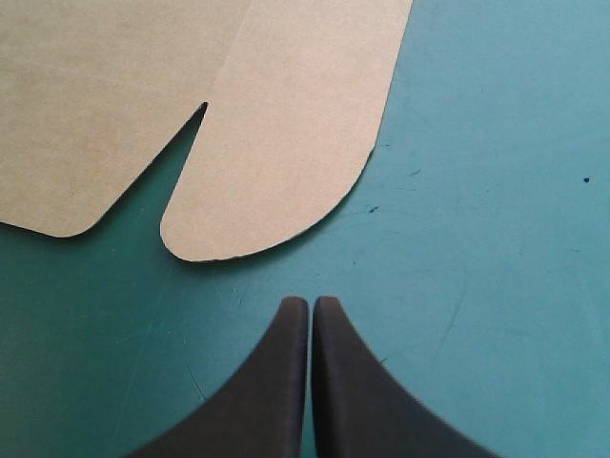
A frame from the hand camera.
In this image, the depth of the surface at (206, 421) is roughly 7 cm.
In this image, the depth of the surface at (399, 416) is roughly 7 cm.
In this image, the depth of the surface at (437, 439) is roughly 6 cm.
